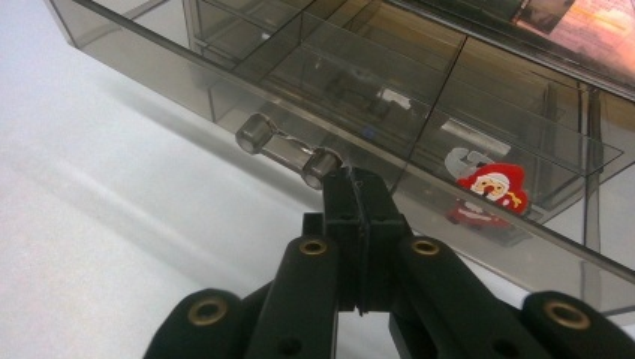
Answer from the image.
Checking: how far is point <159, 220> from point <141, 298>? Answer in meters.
The segment joining point <159, 220> and point <141, 298> has a length of 0.041m.
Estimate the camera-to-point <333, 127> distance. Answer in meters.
Point <333, 127> is at a depth of 0.092m.
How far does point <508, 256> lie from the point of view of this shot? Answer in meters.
In camera coordinates, point <508, 256> has a depth of 0.086m.
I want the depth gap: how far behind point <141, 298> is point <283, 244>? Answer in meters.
The distance from the camera to point <283, 244> exceeds that to point <141, 298> by 0.026m.
